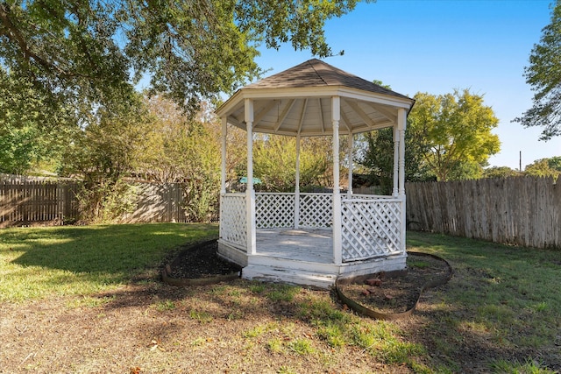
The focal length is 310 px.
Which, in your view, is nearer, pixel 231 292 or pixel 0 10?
pixel 231 292

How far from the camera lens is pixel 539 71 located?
11.9m

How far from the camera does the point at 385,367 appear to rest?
252cm

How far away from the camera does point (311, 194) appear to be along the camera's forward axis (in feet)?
27.3

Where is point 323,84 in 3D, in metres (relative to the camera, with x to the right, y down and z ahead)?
(0.62, -1.45, 4.41)

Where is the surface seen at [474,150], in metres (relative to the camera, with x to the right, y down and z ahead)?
(12.21, -2.31, 19.55)

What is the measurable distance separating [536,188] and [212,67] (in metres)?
8.05

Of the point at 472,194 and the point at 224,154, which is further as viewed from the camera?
the point at 472,194

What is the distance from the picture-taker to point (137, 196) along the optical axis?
12.3m

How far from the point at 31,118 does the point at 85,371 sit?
9.05 meters

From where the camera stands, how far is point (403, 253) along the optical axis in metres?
5.15

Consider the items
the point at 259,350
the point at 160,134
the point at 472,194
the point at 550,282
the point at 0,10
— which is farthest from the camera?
the point at 160,134

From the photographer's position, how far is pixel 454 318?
3414 millimetres

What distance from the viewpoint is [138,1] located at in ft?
19.3

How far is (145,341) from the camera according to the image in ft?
9.50

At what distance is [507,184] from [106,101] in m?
10.6

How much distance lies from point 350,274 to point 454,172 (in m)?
23.3

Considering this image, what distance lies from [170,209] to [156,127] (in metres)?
3.41

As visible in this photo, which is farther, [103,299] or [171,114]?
[171,114]

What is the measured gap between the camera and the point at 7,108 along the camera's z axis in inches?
336

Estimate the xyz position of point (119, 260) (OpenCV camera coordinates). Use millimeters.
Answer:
(-3078, 1409, 5949)

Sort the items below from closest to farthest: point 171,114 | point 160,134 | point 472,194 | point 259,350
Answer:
point 259,350 → point 472,194 → point 160,134 → point 171,114

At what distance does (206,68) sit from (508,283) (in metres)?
7.41
